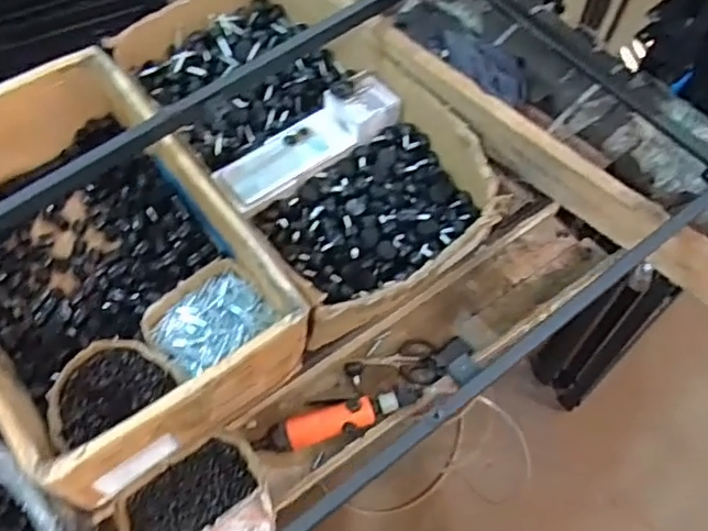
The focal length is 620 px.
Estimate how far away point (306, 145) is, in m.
0.883
